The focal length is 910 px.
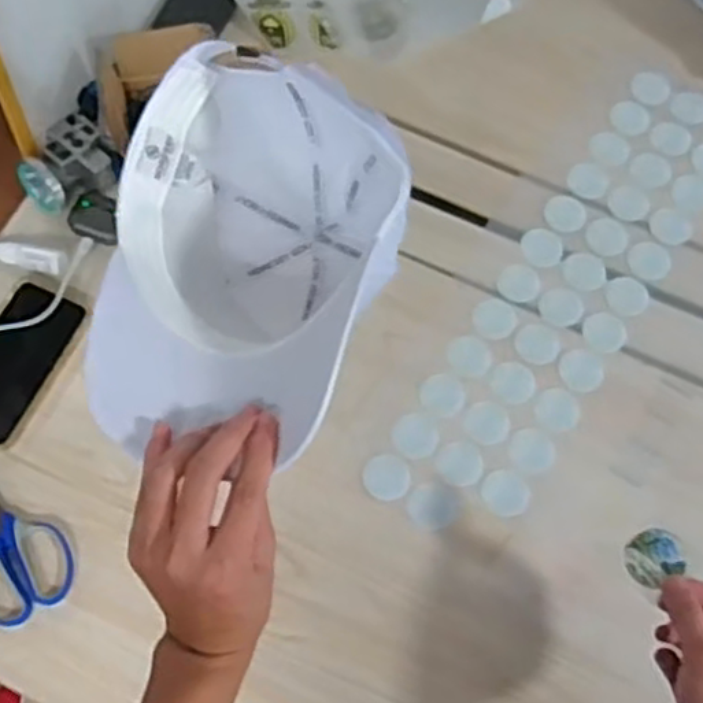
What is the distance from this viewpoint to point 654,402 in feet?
2.81

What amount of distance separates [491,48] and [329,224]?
1.544 ft

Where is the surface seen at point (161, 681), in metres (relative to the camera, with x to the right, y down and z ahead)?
(-0.108, 0.187, 0.505)

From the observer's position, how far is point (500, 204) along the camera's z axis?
95.0 centimetres

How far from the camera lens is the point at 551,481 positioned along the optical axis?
0.82 m

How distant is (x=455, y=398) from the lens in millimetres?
850

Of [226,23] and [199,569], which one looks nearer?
[199,569]

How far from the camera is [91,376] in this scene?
0.54 meters

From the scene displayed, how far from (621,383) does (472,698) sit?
32.0 cm

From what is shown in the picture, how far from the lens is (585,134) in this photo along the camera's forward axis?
3.268ft

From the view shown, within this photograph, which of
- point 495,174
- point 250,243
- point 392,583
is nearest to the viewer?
point 250,243

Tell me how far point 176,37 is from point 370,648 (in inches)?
23.06

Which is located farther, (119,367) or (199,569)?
(119,367)

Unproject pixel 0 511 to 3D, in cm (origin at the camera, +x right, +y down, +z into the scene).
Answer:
(-30.6, 14.0, 77.7)

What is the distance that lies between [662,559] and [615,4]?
69.2 cm

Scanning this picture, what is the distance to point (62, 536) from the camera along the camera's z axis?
0.77m

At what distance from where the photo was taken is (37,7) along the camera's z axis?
80.8 cm

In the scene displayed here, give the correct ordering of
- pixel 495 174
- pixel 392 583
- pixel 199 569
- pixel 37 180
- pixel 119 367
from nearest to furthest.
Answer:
pixel 199 569 → pixel 119 367 → pixel 392 583 → pixel 37 180 → pixel 495 174

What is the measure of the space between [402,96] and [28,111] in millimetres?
382

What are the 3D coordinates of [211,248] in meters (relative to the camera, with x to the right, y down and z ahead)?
(-0.099, -0.072, 0.644)

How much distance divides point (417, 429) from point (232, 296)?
0.26 m

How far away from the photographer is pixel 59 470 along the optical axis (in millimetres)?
797
